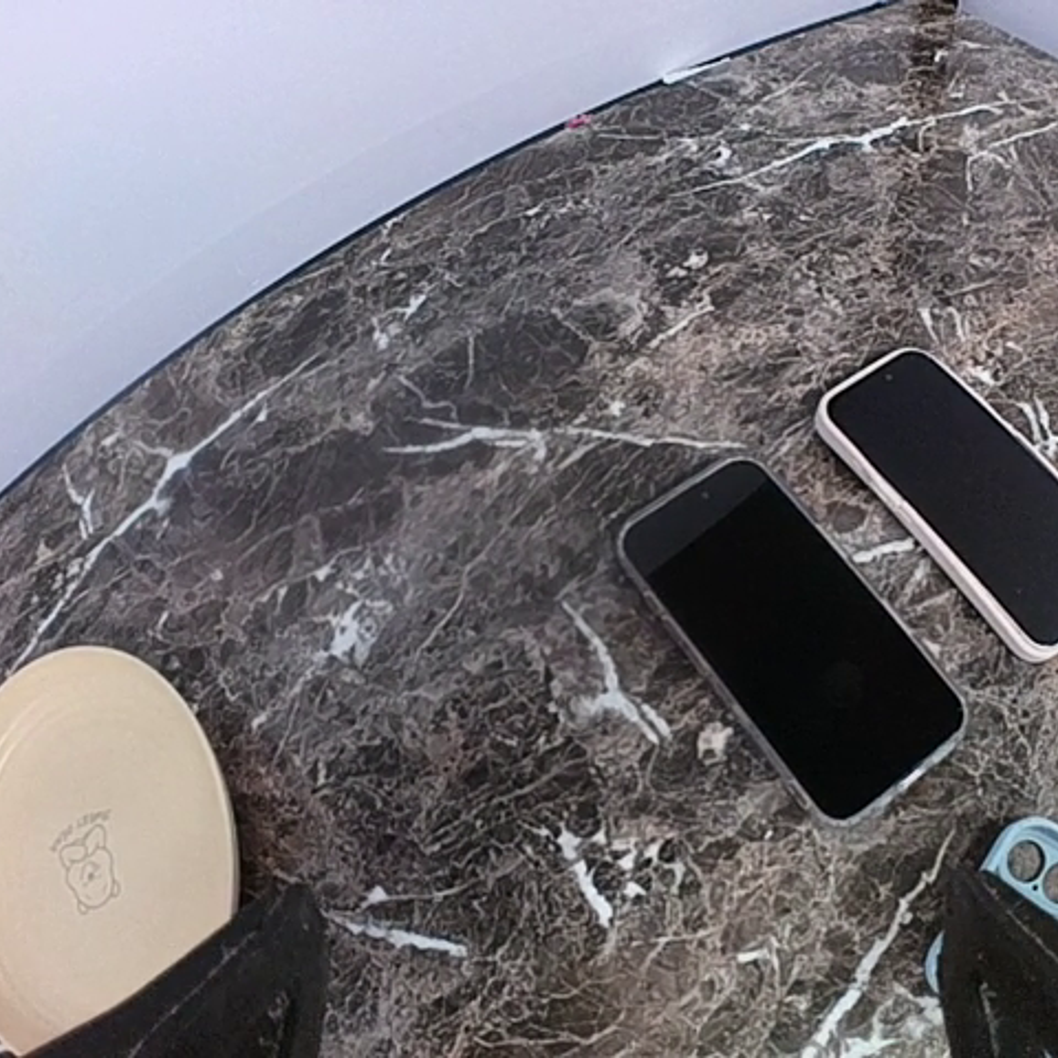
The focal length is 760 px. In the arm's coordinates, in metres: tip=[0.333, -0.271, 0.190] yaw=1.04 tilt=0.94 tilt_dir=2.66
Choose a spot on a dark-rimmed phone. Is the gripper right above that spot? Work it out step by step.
Dark-rimmed phone: pixel (851, 710)
Going straight down, the gripper lands at: (669, 926)
Error right in the image ≈ 0.070 m
Error up in the image ≈ 0.074 m
Image right, in the arm's axes = (cos(yaw), sin(yaw)) = (cos(1.04), sin(1.04)) = (0.506, 0.862)
Image up, in the arm's axes = (-sin(yaw), cos(yaw)) = (-0.862, 0.506)
Move = error right · image right + error up · image up = 0.070 · (0.506, 0.862) + 0.074 · (-0.862, 0.506) = (-0.028, 0.098) m
New position = tip + move = (0.333, -0.271) + (-0.028, 0.098) = (0.305, -0.173) m
Length of the move = √((-0.028)² + 0.098²) = 0.102 m
Lined up (within 0.02 m)? 0.102 ≥ 0.02, so no
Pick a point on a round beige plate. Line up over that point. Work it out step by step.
Round beige plate: pixel (84, 832)
Going straight down, the gripper lands at: (669, 926)
Error right in the image ≈ -0.265 m
Error up in the image ≈ 0.017 m
Image right, in the arm's axes = (cos(yaw), sin(yaw)) = (cos(1.04), sin(1.04)) = (0.506, 0.862)
Image up, in the arm's axes = (-sin(yaw), cos(yaw)) = (-0.862, 0.506)
Move = error right · image right + error up · image up = -0.265 · (0.506, 0.862) + 0.017 · (-0.862, 0.506) = (-0.149, -0.220) m
New position = tip + move = (0.333, -0.271) + (-0.149, -0.220) = (0.184, -0.491) m
Length of the move = √((-0.149)² + (-0.220)²) = 0.266 m
Already lined up (within 0.02 m)? 0.266 ≥ 0.02, so no
